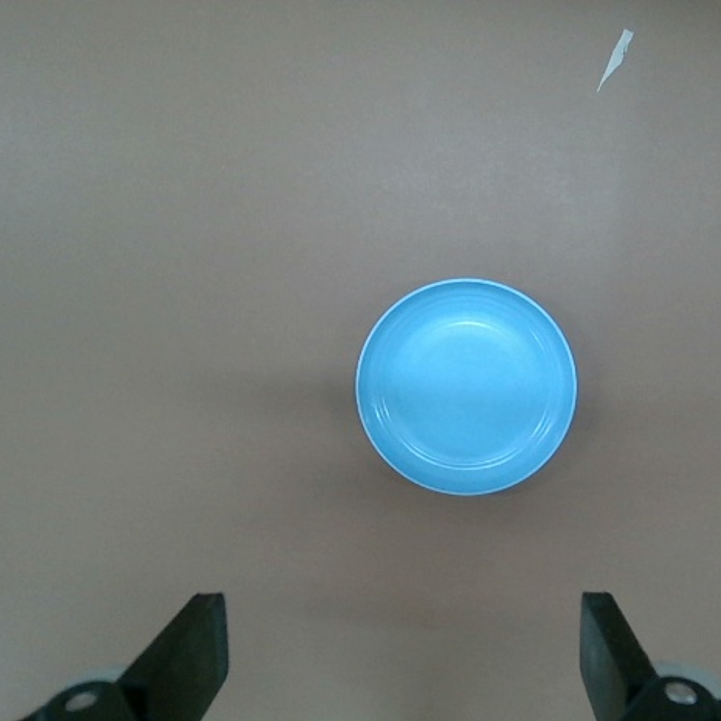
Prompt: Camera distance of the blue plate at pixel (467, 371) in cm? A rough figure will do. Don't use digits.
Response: fifty-six centimetres

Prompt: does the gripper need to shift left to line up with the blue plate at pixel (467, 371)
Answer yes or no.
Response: no

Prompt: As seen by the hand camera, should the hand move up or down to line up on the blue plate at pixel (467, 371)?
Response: up

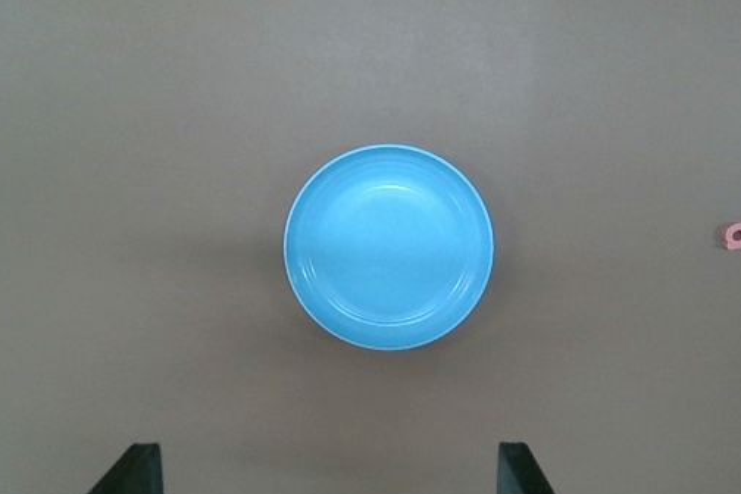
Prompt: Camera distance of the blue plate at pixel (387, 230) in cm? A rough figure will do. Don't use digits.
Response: fifty-five centimetres

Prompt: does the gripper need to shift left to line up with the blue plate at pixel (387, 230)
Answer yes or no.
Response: no

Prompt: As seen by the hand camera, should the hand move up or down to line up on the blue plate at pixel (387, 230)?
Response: up

